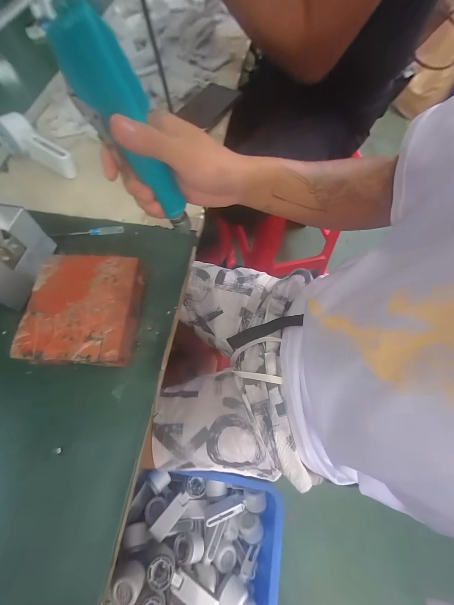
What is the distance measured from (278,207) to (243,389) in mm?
302

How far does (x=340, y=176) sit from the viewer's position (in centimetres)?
32.7

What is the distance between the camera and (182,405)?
416 mm

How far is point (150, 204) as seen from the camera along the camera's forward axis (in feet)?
0.85

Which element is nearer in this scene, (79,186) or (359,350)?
(359,350)

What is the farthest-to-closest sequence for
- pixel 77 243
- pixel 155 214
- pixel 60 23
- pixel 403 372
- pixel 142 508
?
pixel 142 508
pixel 77 243
pixel 155 214
pixel 403 372
pixel 60 23

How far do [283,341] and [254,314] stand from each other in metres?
0.10

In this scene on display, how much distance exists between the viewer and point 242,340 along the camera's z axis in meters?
0.47

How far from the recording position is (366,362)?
0.861 ft

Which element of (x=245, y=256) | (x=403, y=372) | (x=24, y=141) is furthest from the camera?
(x=245, y=256)

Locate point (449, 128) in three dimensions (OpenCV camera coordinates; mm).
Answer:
(223, -173, 265)

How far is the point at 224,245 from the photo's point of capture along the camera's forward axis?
1.14 metres

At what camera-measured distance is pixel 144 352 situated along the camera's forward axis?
31.3 cm

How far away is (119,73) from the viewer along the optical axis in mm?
188

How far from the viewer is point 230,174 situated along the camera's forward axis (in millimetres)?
262

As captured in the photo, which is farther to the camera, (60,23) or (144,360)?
(144,360)

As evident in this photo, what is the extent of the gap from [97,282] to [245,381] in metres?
0.28

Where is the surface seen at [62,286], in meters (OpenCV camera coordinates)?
(-0.217, -0.019, 0.314)

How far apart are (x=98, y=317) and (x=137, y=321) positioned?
49mm

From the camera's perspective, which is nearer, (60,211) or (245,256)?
(60,211)

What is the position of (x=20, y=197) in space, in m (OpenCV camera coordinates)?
(-0.404, -0.202, 0.473)

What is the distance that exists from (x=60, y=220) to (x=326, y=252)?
3.047 ft

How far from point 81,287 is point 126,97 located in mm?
215
